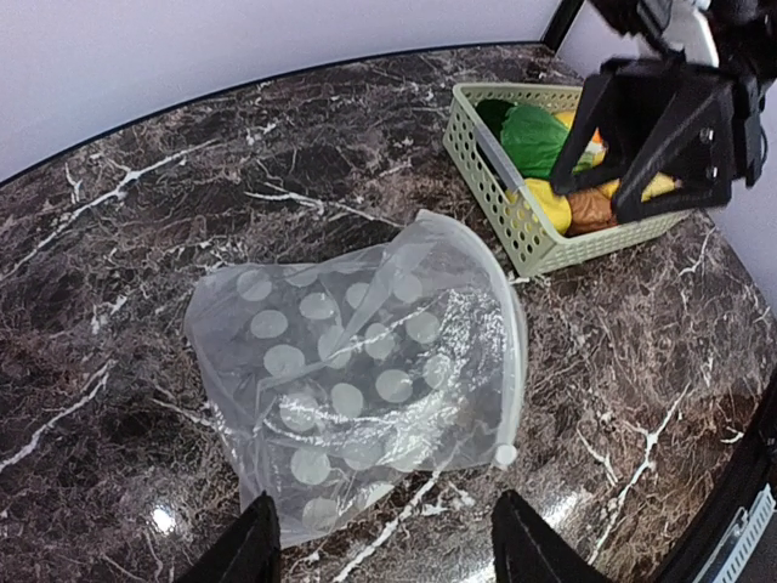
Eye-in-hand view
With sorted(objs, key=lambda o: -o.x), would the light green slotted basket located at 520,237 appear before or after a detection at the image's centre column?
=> before
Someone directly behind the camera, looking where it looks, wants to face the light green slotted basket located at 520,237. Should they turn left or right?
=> right
